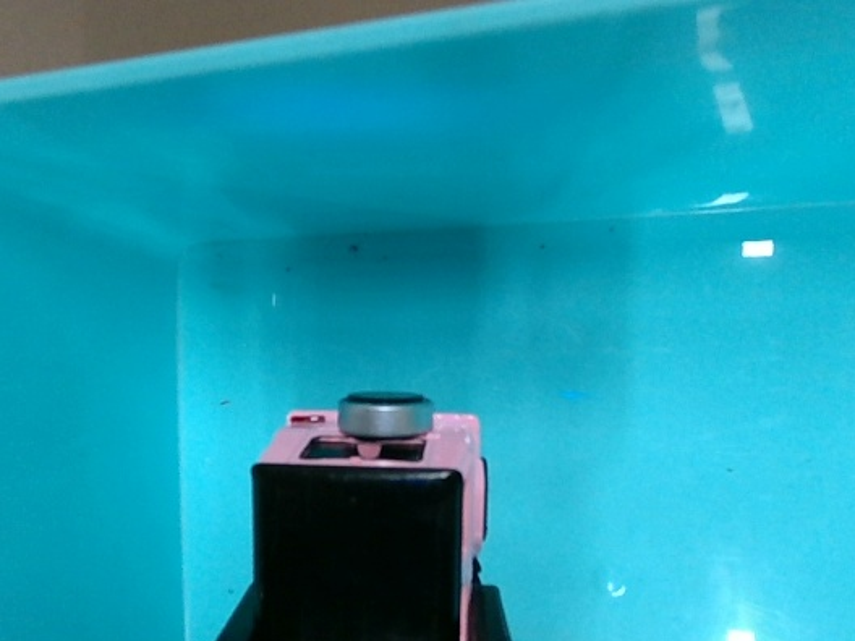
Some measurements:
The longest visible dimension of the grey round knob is 0.8 inches.
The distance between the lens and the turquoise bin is 7.3 inches.
